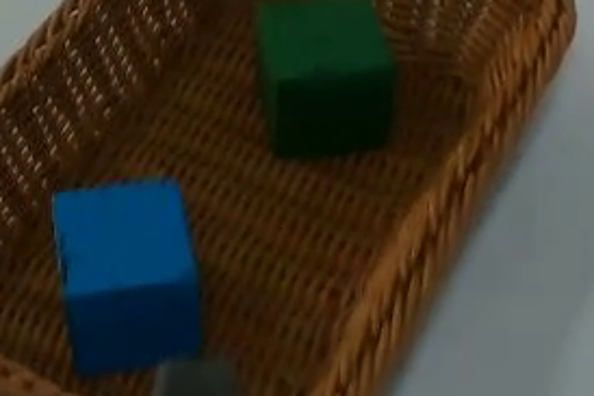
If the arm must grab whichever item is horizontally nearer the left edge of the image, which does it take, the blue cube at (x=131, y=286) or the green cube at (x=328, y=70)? the blue cube
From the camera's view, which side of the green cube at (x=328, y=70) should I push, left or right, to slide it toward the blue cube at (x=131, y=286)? right
